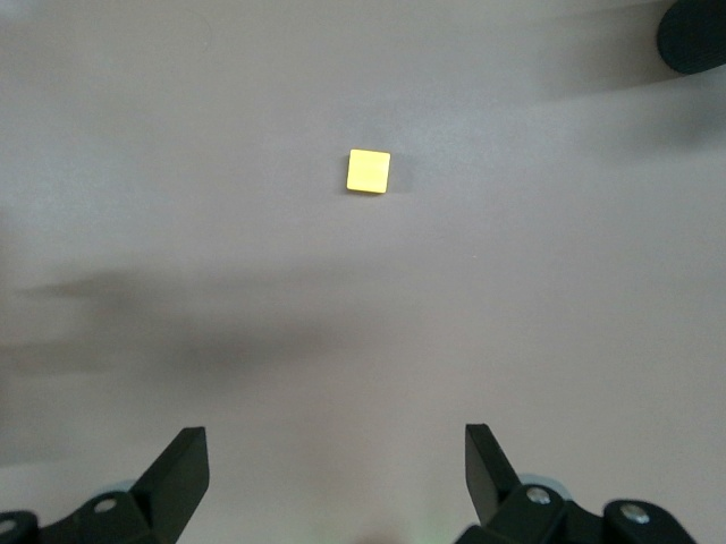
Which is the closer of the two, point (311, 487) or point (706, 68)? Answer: point (706, 68)
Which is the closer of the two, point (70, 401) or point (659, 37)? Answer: point (659, 37)
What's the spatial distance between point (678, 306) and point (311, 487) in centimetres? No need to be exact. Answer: 60
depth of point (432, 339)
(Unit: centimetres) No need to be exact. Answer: 63
